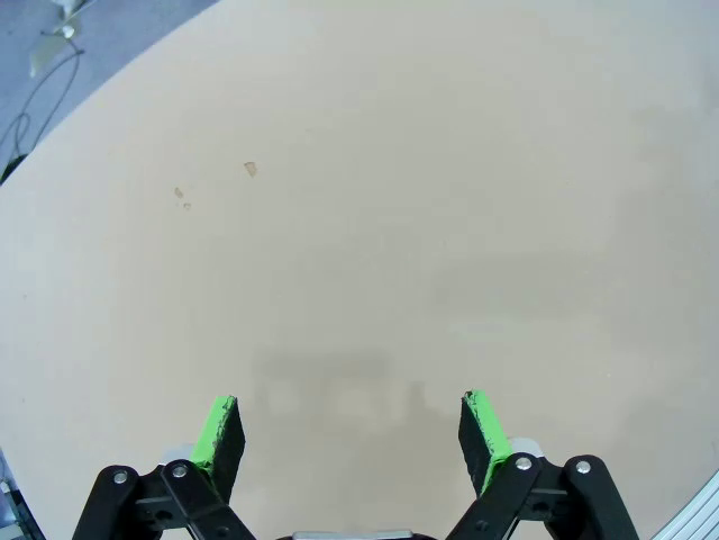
Q: Along the viewing direction, how far away is the surface at 309,69? (Unit: inches) Digits only.
A: 10.9
Q: Find the depth of the surface at 124,200. (Unit: inches) Digits only.
A: 11.0
Q: The surface at 688,291: less than 20 inches from camera? Answer yes or no.
A: Yes.
Q: Find the distance between the surface at 371,315 and the camera. (Unit: inches) Digits only.
A: 9.8
